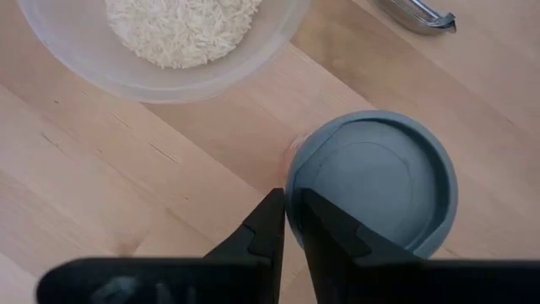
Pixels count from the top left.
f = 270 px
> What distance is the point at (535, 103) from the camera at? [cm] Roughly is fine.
18 centimeters.
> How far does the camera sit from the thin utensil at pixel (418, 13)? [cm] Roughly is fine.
It's 18 centimeters away.
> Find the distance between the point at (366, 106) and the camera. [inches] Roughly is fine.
7 inches from the camera.
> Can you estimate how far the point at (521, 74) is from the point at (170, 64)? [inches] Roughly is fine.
Just about 9 inches.
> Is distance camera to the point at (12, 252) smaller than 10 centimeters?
No.
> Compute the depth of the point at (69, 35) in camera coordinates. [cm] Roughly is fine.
The depth is 15 centimeters.
